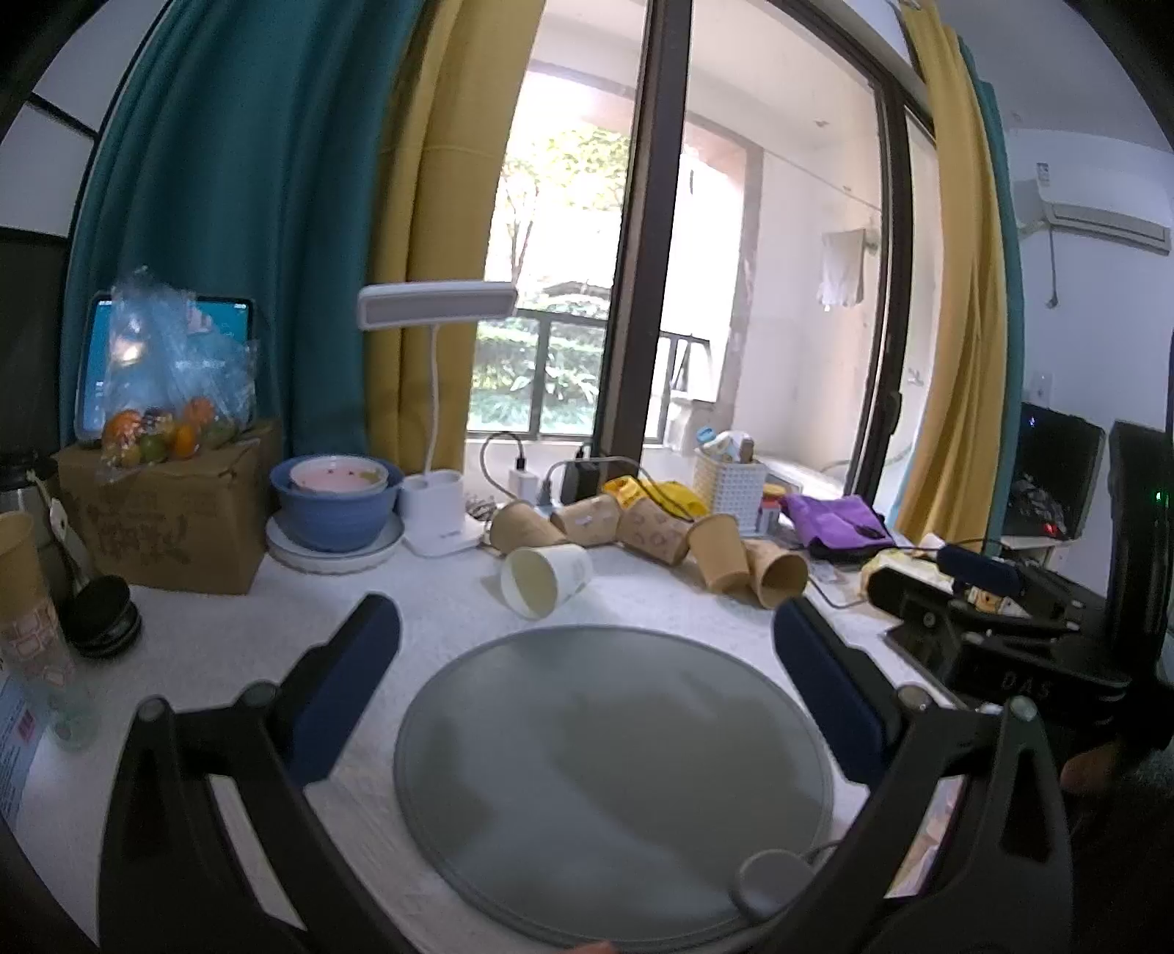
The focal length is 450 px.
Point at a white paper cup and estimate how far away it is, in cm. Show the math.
Pixel: (540, 581)
Edges: (501, 585), (591, 577)
Size in pixels = √((591 - 501)² + (585 - 577)²) = 90 px
Actual size ≈ 9.3 cm
Depth = focal length × actual size / size in pixels = 450 × 9.3 / 90 = 46.5 cm
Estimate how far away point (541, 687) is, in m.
0.329
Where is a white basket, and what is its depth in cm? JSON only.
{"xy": [727, 488], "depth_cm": 67.2}
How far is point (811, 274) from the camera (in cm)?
174.2
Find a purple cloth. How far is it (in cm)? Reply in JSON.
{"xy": [841, 525], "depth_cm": 65.6}
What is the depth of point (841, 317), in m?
1.750
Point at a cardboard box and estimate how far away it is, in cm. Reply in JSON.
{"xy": [210, 538], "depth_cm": 30.9}
